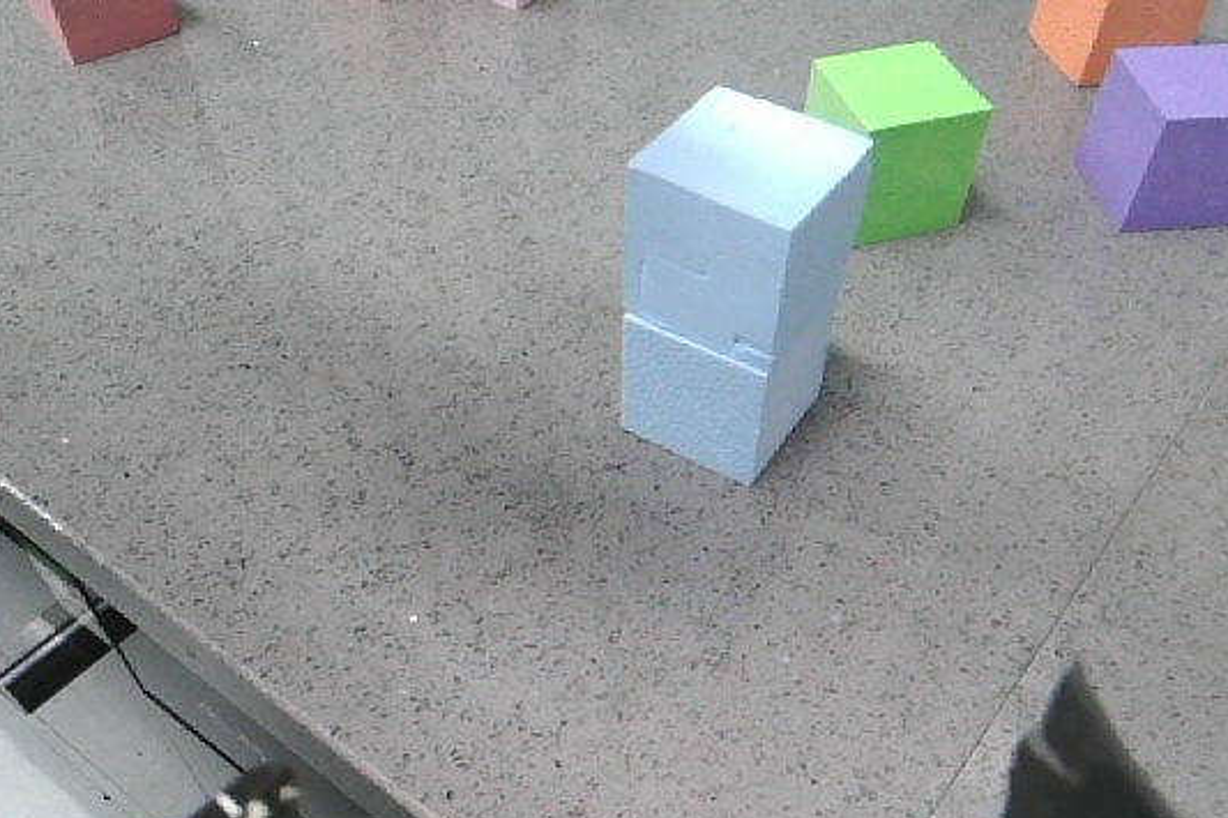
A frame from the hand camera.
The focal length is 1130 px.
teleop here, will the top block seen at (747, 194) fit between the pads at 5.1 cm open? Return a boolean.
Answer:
False
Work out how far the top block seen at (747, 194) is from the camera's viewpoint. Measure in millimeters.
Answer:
356
